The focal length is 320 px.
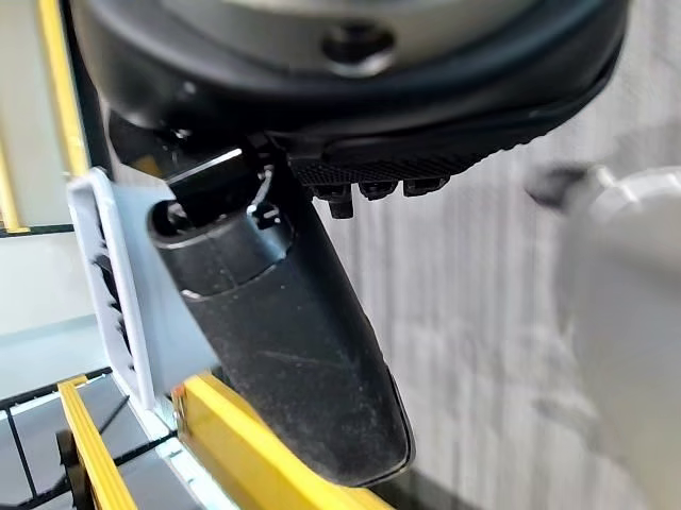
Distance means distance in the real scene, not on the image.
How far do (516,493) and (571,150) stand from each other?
678 mm

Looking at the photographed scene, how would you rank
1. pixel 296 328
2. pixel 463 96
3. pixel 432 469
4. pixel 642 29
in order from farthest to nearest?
pixel 432 469, pixel 642 29, pixel 296 328, pixel 463 96

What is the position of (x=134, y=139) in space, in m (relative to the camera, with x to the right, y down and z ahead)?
(-0.039, -0.024, 0.062)

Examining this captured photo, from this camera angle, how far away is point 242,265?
0.213ft

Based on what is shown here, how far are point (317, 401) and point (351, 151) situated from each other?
6.1 cm

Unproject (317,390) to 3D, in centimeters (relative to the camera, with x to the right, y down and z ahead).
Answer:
(-0.5, 3.1, 8.0)

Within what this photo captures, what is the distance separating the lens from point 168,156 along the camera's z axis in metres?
0.062

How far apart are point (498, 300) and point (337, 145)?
64.6 centimetres

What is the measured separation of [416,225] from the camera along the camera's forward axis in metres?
0.717

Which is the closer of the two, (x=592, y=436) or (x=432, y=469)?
(x=592, y=436)

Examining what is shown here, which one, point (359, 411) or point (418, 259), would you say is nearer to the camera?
point (359, 411)

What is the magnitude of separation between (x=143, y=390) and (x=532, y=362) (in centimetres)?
81.6

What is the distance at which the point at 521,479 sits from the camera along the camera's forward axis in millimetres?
658

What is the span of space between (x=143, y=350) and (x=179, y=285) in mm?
774

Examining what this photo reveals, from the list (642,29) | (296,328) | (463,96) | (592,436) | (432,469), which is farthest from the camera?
(432,469)

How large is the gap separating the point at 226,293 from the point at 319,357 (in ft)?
0.086

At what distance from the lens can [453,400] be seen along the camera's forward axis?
734 mm

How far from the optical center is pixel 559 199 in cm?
52.5

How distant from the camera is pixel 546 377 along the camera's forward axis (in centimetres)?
59.2

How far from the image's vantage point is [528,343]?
60.1 centimetres

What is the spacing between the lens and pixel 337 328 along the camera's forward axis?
0.075m

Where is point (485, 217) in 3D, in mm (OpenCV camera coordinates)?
(279, -93, 612)

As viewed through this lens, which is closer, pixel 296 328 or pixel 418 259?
pixel 296 328
